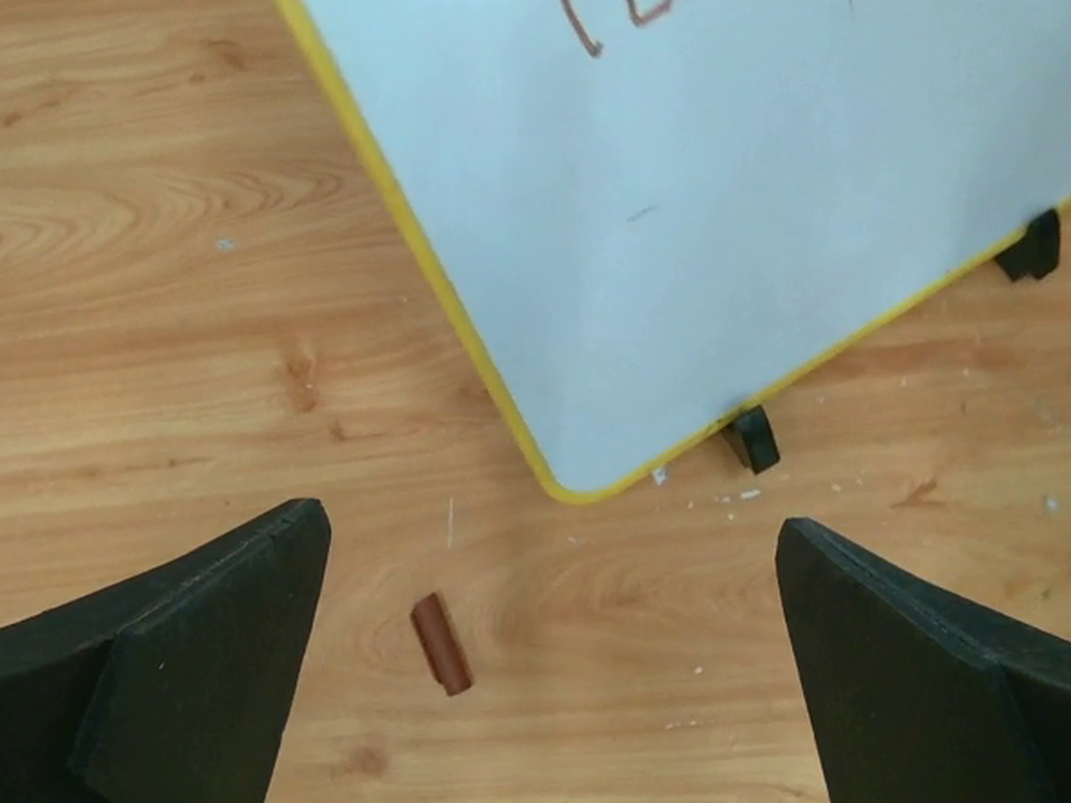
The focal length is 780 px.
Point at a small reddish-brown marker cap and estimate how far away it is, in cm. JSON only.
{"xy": [429, 615], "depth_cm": 32.8}
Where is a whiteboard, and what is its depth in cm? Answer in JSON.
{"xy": [695, 172], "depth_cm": 25.2}
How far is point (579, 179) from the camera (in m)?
0.24
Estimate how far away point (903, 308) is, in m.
0.33
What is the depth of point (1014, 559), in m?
0.33
